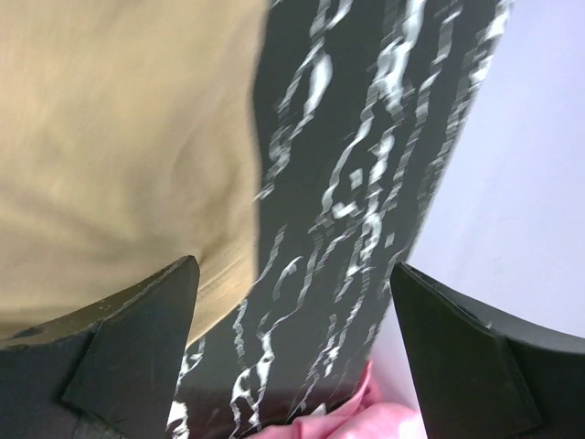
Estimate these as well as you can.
[request] What's the z-distance of the surface at (x=250, y=121) from the camera?
[reply] 0.162 meters
[request] What's the z-distance of the surface at (x=278, y=141) from the camera?
[reply] 0.176 meters
[request] What's the z-distance of the surface at (x=384, y=403) from the camera?
[reply] 0.341 meters
[request] What's the z-distance of the surface at (x=133, y=54) from the camera?
[reply] 0.123 meters
[request] What's the z-distance of the surface at (x=441, y=198) from the camera?
[reply] 0.295 meters
[request] What's the z-distance of the surface at (x=340, y=29) from the camera?
[reply] 0.175 meters
[request] Give me the range from the camera to the surface at (x=348, y=273).
[reply] 0.250 meters
